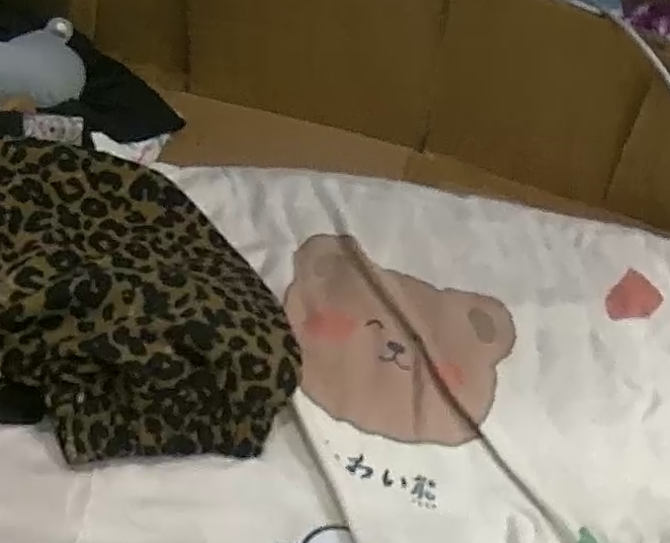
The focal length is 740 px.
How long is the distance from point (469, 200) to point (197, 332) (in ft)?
1.18

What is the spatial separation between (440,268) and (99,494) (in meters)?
0.36

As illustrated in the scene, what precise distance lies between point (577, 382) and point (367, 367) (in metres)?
0.18

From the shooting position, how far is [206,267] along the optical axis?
1.981 feet

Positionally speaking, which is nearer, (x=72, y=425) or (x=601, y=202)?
(x=72, y=425)

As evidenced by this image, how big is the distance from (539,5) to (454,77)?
0.12m

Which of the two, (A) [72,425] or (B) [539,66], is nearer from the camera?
(A) [72,425]

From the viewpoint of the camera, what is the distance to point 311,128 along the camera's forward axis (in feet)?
2.75

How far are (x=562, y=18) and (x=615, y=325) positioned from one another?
301 mm

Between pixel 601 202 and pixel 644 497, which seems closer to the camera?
pixel 644 497

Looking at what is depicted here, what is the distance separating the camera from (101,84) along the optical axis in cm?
78.8

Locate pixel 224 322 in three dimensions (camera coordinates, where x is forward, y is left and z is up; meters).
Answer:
(0.519, 0.078, -0.035)

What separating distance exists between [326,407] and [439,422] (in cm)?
9.0

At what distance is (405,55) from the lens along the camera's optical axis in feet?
2.47

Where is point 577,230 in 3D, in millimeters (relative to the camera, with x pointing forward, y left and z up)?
(731, -247, 49)

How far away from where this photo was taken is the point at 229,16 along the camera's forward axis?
79.2 centimetres

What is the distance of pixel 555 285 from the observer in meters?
0.67

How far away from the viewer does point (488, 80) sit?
73.5cm

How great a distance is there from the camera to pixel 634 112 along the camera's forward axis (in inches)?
26.84

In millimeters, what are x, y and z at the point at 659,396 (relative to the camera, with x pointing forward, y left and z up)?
(594, -284, -101)

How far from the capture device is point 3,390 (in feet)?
1.71
